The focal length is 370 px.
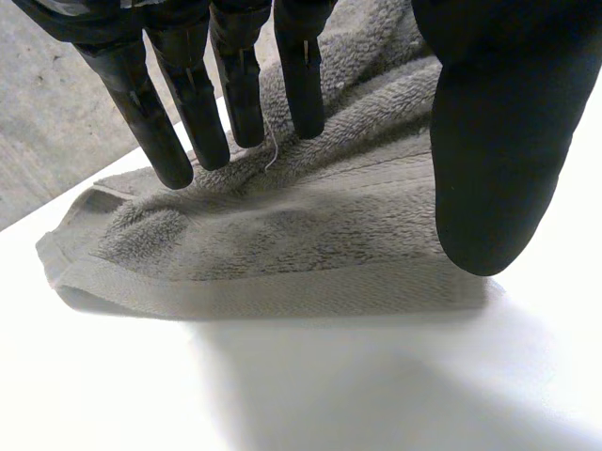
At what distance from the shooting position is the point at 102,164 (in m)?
0.61

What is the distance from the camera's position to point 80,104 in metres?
0.58

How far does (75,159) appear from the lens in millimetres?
584

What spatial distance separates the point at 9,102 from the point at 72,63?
4.21 inches

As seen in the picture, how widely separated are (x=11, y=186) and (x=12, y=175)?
17 millimetres

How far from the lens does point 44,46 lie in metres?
0.54

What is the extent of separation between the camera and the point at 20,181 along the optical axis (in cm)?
54.1

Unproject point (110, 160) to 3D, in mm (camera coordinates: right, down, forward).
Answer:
(-321, -115, 616)

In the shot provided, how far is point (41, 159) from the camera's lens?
55.4 centimetres

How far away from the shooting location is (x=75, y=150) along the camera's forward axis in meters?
0.58

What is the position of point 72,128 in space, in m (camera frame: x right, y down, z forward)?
(-0.360, -0.158, 0.575)

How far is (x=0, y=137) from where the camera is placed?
1.704 ft

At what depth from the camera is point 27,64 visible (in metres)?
0.53

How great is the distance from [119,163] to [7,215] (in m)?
0.17

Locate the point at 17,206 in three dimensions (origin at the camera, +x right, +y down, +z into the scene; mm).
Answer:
(-422, -33, 542)
